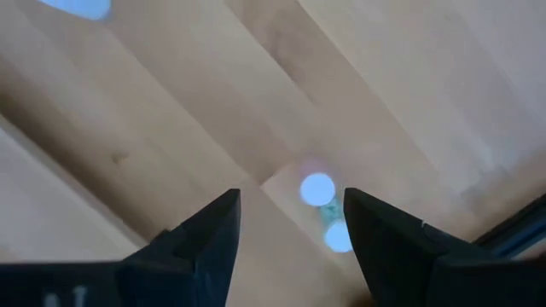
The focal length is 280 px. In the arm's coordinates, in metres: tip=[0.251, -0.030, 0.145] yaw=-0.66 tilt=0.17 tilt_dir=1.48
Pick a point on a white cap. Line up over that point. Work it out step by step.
White cap: pixel (317, 188)
Spot straight below the gripper: (297, 135)
Gap right in the image ≈ 0.016 m
Gap up in the image ≈ -0.031 m
Image right, in the arm's axes = (cos(yaw), sin(yaw)) = (cos(-0.66), sin(-0.66)) = (0.790, -0.613)
Image up, in the arm's axes = (-sin(yaw), cos(yaw)) = (0.613, 0.790)
Move = gap right × image right + gap up × image up = 0.016 × (0.790, -0.613) + (-0.031) × (0.613, 0.790) = (-0.006, -0.034) m
Target = tip + move = (0.251, -0.030) + (-0.006, -0.034) = (0.245, -0.064) m
Length of the move = √((-0.006)² + (-0.034)²) = 0.035 m
Already lined up (within 0.02 m)? 0.035 ≥ 0.02, so no
